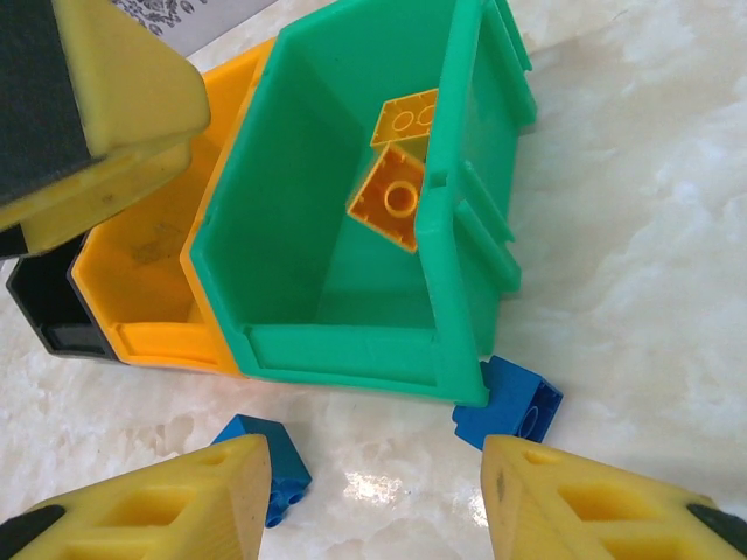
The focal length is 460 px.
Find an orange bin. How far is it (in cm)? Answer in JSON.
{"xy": [148, 306], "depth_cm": 29.7}
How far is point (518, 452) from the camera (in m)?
0.081
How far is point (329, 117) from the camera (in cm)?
26.5
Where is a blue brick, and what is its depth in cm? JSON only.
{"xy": [522, 405], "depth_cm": 15.2}
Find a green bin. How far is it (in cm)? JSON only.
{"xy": [320, 302], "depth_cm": 25.1}
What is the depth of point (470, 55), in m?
0.157
